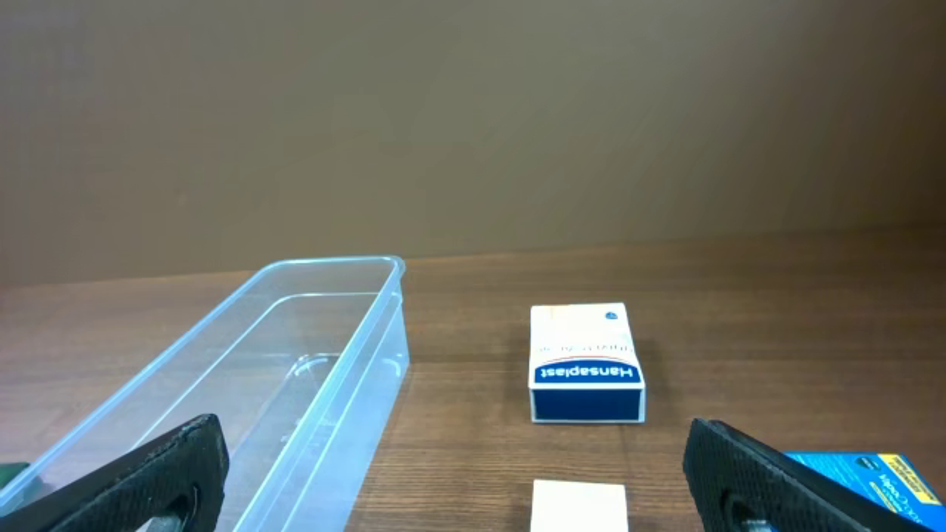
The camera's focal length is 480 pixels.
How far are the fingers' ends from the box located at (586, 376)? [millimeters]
259mm
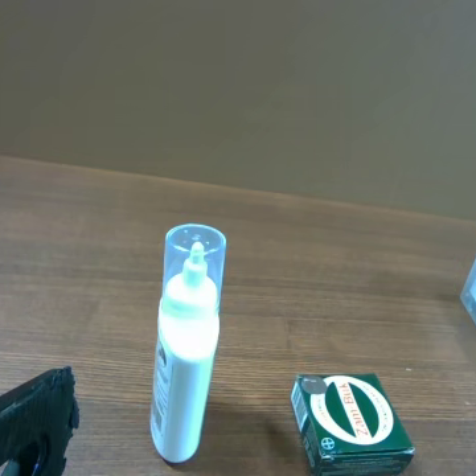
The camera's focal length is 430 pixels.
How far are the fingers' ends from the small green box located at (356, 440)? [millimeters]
193mm
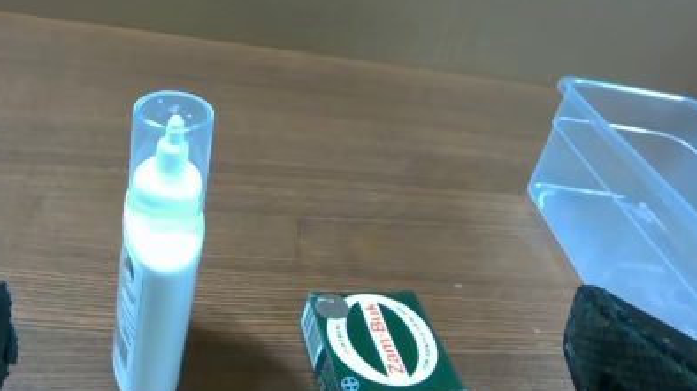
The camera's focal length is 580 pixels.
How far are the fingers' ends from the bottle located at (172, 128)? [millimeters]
110mm
